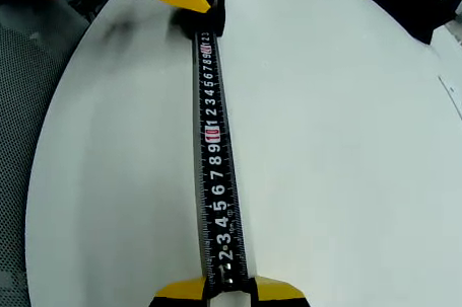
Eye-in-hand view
Question: From this photo, how wide is the tape measure at (220, 224)? I need it in inches.
Answer: 0.9 inches

Question: What's the depth to the tape measure at (220, 224)?
A: 0.6 inches
B: 4.8 inches
C: 1.2 inches
D: 2.5 inches
Answer: B

